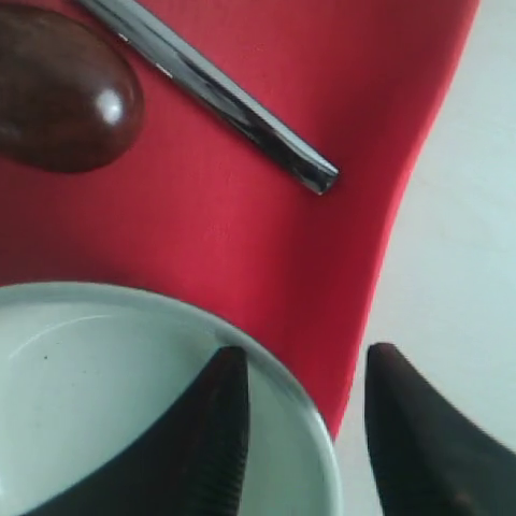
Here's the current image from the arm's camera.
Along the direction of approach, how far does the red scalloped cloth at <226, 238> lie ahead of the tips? 5.3 cm
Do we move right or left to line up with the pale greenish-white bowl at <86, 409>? left
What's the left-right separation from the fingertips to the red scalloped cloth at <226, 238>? left: 2.4 cm
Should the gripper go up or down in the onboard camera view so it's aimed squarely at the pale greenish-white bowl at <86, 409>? down
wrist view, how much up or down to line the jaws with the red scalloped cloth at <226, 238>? up: 1.6 cm
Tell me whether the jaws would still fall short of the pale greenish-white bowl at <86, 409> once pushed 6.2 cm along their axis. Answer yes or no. no
